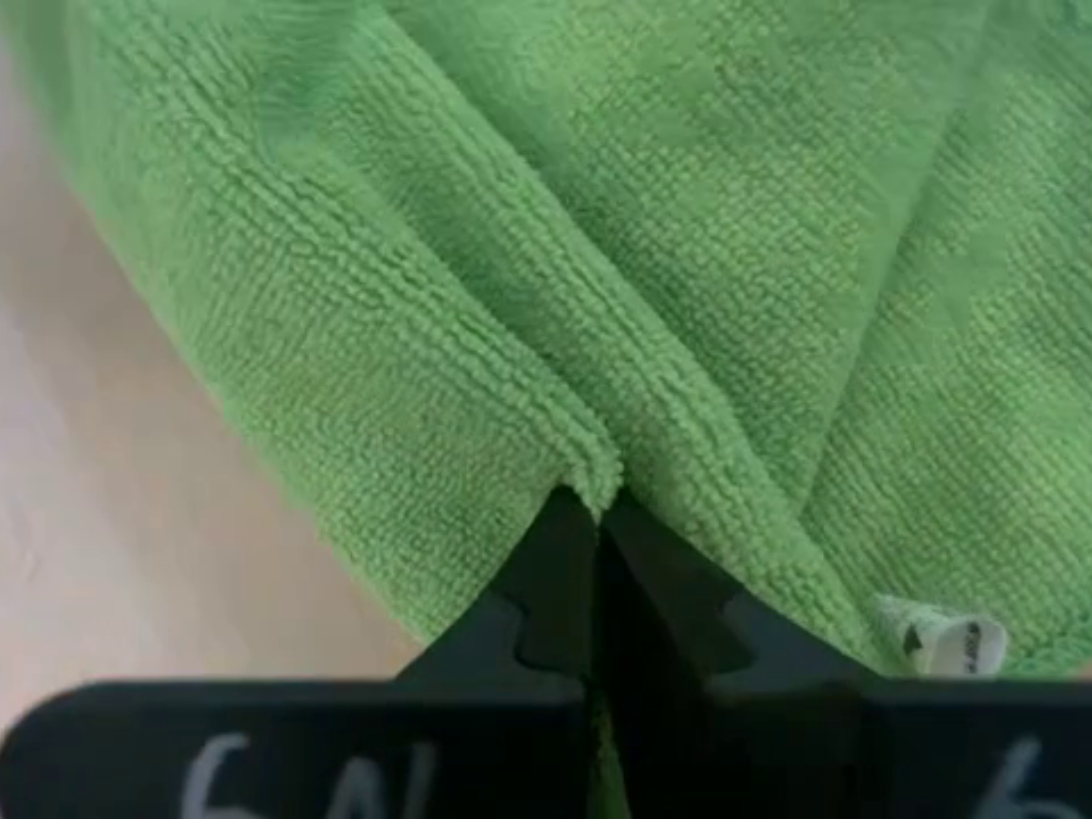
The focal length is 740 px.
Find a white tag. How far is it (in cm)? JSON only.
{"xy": [949, 640], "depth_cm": 11.1}
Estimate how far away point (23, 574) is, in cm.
14.8
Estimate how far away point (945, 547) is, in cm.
11.3
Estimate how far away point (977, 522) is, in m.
0.112
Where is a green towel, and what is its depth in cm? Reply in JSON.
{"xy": [792, 262], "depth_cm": 11.2}
